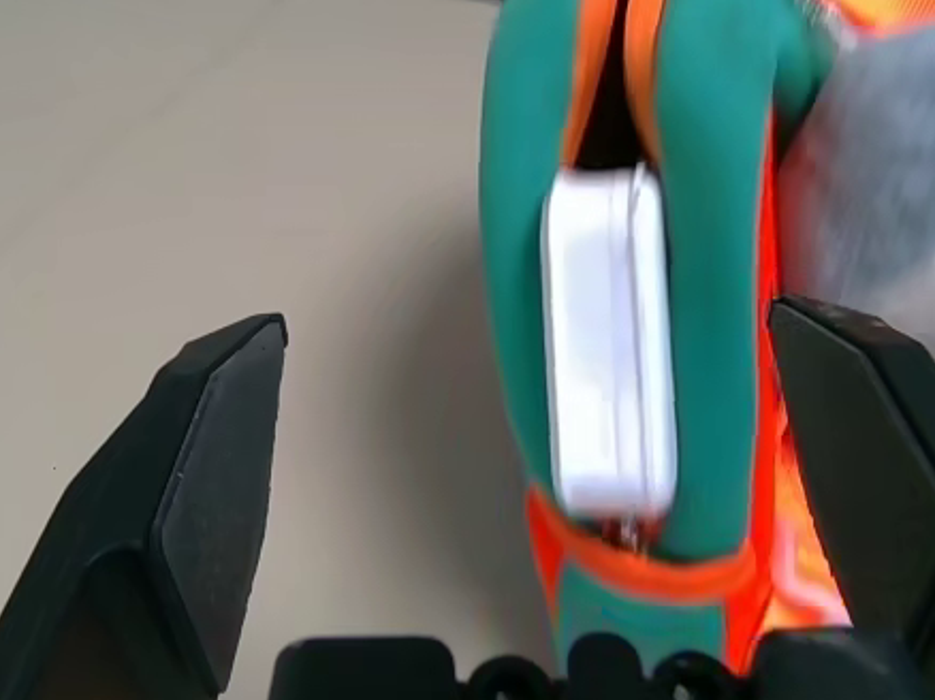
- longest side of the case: 8.7cm
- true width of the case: 3.0cm
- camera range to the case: 20.4cm
